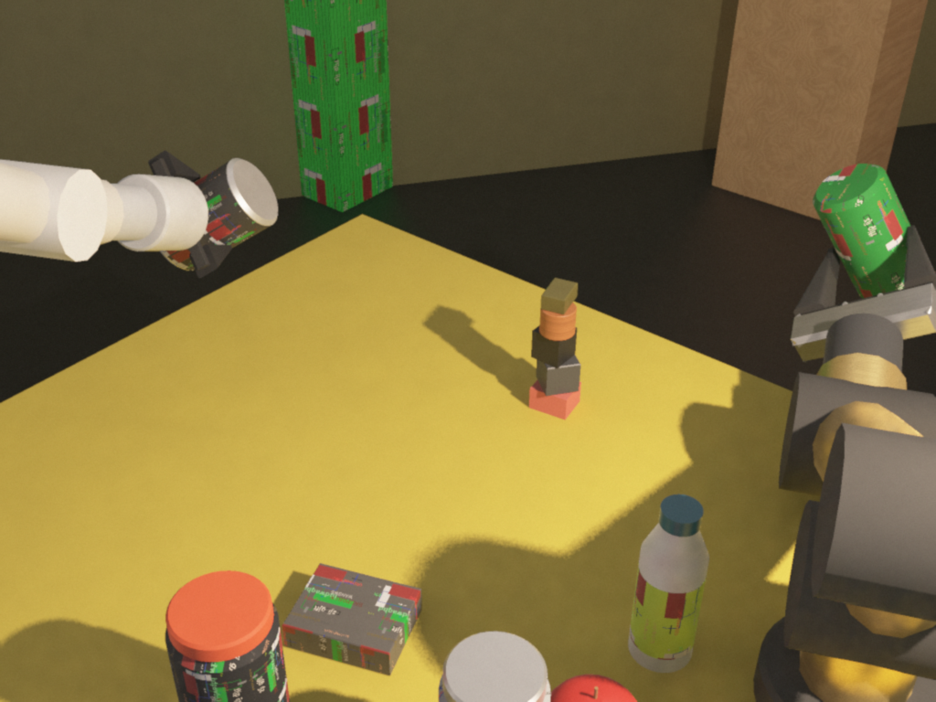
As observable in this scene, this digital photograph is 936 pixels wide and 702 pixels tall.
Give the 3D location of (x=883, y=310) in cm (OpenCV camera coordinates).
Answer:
(38.7, -3.8, 102.3)

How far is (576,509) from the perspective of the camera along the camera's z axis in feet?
3.236

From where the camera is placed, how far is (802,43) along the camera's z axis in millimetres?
2942

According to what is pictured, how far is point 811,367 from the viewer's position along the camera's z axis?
8.366 feet

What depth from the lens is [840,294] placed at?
2.815 meters

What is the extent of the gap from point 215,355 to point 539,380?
0.354 m

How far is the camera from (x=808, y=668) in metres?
0.782

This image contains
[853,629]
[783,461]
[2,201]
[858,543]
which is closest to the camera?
[858,543]

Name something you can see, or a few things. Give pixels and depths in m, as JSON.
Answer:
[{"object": "cube", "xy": [552, 348], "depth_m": 1.054}, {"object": "block", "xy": [558, 296], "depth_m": 1.027}]

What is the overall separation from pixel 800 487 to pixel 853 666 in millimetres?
212

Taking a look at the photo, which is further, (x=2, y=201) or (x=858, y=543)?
(x=2, y=201)

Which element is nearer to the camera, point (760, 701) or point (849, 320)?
point (760, 701)

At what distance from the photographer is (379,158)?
3.205 m

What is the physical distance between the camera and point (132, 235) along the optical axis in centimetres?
96.4

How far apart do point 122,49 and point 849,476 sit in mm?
2681

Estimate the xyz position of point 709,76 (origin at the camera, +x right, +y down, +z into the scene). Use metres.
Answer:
(0.746, -0.848, 3.395)

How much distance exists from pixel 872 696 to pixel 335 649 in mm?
387

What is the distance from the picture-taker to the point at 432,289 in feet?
4.244
